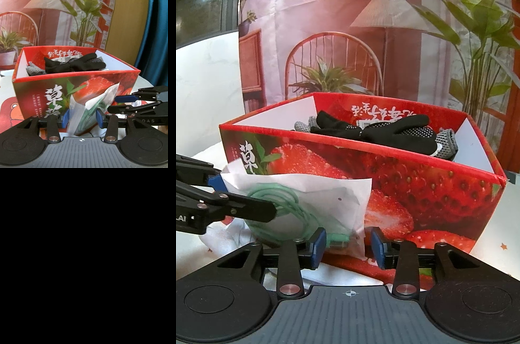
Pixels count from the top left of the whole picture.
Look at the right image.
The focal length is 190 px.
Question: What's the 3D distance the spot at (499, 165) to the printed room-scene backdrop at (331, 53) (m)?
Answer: Just about 0.636 metres.

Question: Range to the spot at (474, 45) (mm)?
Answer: 378 millimetres from the camera.

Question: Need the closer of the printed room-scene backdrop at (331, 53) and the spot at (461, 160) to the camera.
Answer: The spot at (461, 160) is closest.

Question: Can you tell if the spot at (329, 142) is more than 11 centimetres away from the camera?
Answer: yes

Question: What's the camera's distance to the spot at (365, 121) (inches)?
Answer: Depth: 14.2 inches.

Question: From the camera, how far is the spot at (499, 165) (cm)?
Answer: It's about 11.9 centimetres away.

